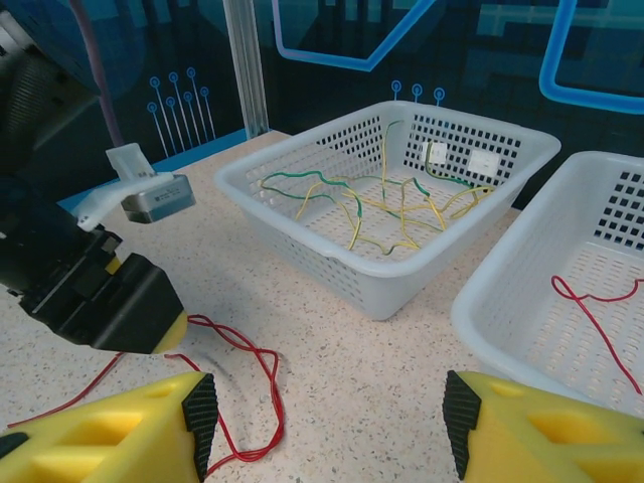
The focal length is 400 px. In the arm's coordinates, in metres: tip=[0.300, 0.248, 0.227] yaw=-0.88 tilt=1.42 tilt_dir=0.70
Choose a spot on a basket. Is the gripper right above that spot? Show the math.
Basket: pixel (376, 282)
Spot straight below the gripper: below the image
Gap right in the image ≈ 0.036 m
Gap up in the image ≈ 0.191 m
Image right, in the arm's axes = (cos(yaw), sin(yaw)) = (cos(-0.88), sin(-0.88)) = (0.637, -0.771)
Image up, in the arm's axes = (-sin(yaw), cos(yaw)) = (0.771, 0.637)
Move = gap right × image right + gap up × image up = 0.036 × (0.637, -0.771) + 0.191 × (0.771, 0.637) = (0.170, 0.094) m
Goal = tip + move = (0.300, 0.248) + (0.170, 0.094) = (0.470, 0.342) m
Distance to move = √(0.170² + 0.094²) = 0.194 m
Lined up (within 0.02 m)? 0.194 ≥ 0.02, so no
